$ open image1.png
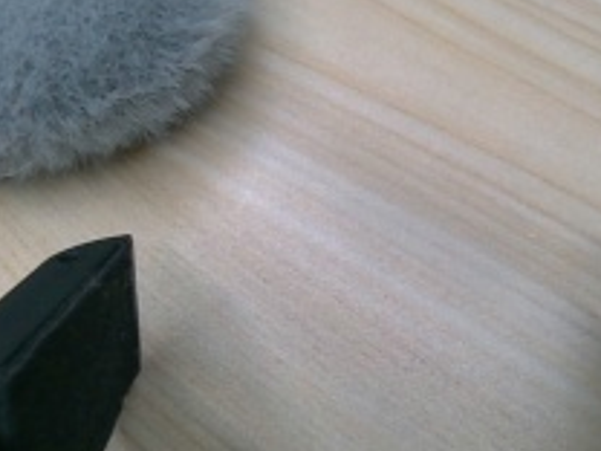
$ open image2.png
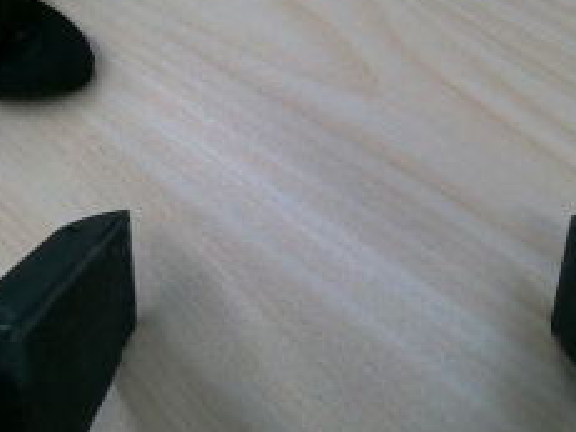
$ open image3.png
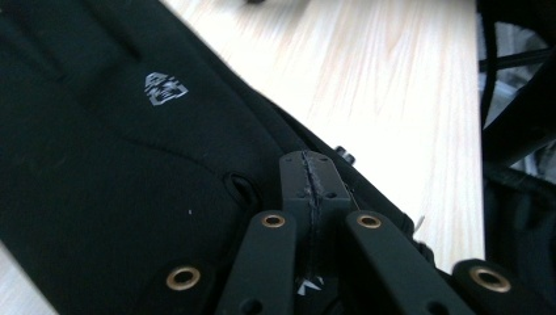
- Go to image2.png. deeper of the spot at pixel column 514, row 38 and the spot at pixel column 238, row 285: the spot at pixel column 514, row 38
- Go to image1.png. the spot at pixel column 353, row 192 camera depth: 12.0 cm
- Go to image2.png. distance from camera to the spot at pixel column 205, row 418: 9.9 cm
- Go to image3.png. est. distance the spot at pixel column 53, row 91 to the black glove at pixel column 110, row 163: 4.0 cm
